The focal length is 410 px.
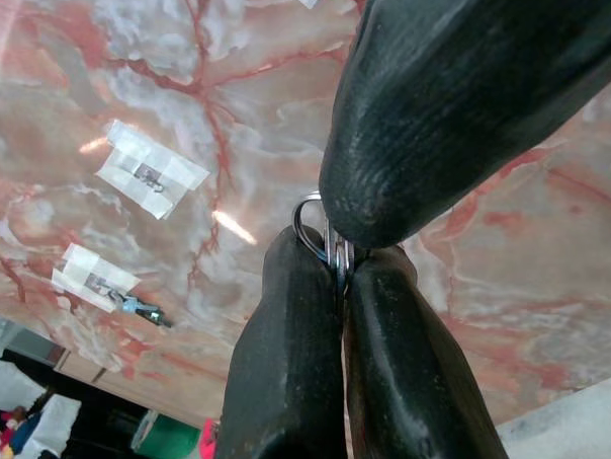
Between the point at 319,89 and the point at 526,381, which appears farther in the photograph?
the point at 526,381

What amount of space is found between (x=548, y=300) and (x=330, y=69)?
1.271 feet

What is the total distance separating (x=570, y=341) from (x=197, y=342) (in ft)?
1.743

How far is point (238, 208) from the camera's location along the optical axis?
0.475 m

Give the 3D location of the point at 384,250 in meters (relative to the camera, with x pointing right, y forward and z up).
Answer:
(0.017, 0.085, -0.005)

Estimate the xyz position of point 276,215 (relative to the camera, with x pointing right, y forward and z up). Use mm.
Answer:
(-34, 473, 16)

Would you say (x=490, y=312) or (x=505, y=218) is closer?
(x=505, y=218)

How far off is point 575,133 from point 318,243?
1.309 ft

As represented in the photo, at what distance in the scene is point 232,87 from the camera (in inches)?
15.47

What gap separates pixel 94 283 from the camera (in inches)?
22.90

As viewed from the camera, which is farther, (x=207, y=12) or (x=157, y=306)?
(x=157, y=306)

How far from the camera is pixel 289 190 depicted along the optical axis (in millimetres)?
452

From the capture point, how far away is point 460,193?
60 mm

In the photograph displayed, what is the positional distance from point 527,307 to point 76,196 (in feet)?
1.917

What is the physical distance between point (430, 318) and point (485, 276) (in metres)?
0.467

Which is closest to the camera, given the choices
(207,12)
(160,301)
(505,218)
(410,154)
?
(410,154)

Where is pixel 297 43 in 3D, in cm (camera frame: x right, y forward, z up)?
(-0.7, 36.3, 16.9)

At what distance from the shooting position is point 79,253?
0.553 meters

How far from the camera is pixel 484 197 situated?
1.405 ft

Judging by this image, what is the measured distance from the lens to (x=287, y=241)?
0.088 meters

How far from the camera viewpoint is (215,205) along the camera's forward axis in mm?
476

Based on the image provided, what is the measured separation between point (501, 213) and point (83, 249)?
53.1 cm

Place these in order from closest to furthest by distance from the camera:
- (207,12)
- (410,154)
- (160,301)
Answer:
(410,154) < (207,12) < (160,301)
